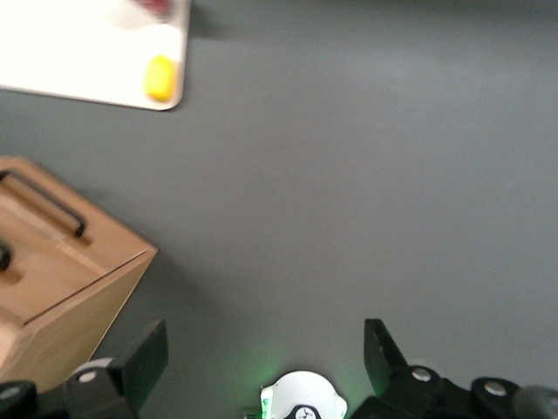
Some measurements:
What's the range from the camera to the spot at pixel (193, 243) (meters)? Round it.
about 0.68 m
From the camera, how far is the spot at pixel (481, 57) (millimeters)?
about 576 mm
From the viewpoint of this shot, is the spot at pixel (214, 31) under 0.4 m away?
no
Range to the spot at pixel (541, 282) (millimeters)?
about 644 mm
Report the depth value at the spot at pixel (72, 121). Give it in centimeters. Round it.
about 66 cm
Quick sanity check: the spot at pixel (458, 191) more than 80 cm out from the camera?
no
